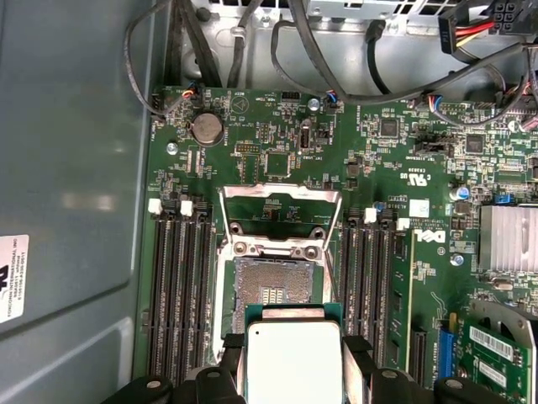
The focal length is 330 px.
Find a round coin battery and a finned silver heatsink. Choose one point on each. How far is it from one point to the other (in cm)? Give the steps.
Round coin battery: pixel (208, 128), depth ~ 22.1 cm
Finned silver heatsink: pixel (508, 238), depth ~ 20.8 cm
Offset across the image ~ 20.5 cm
Depth offset = 22.1 - 20.8 = 1.3 cm
Total distance = sqrt(offset across the image**2 + depth offset**2) = sqrt(20.5**2 + 1.3**2) = 20.5 cm
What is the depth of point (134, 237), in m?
0.217
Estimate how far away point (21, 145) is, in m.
0.118
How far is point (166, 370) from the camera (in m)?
0.219
